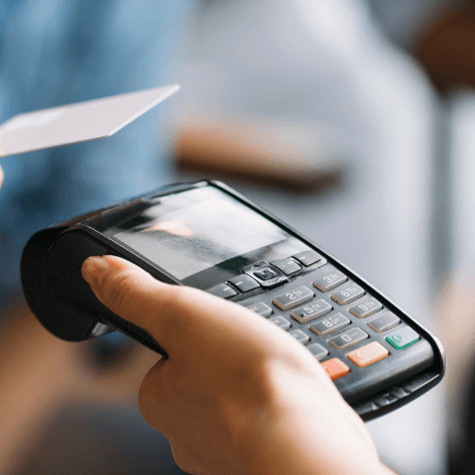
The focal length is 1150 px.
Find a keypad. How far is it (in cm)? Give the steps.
Pixel: (332, 321)
Opposite edges: (249, 268), (404, 369)
Apparent span = √((404 - 249)² + (369 - 268)²) = 185 px
Actual span ≈ 6.3 cm
Distance from the camera = focal length · actual span / apparent span = 1150 · 6.3 / 185 = 39.2 cm
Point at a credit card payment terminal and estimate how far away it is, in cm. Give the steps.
Pixel: (239, 275)
Opposite edges: (39, 232), (439, 348)
Apparent span = √((439 - 39)² + (348 - 232)²) = 416 px
Actual span ≈ 14.5 cm
Distance from the camera = focal length · actual span / apparent span = 1150 · 14.5 / 416 = 40.1 cm
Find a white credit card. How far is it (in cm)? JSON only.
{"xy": [77, 121], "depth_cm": 42.6}
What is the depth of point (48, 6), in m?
0.633
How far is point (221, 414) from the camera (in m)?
0.371
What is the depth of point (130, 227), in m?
0.402
